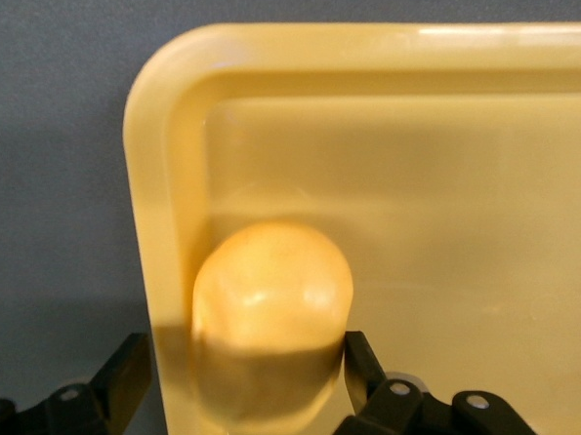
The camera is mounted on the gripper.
Prompt: Let me know the depth of the potato. Give it in centimeters. No need to be exact. Digits only.
Response: 13

Prompt: the move, not forward, that aims the claw at the potato in centimeters? No need to be exact.
Response: 1 right, 4 up

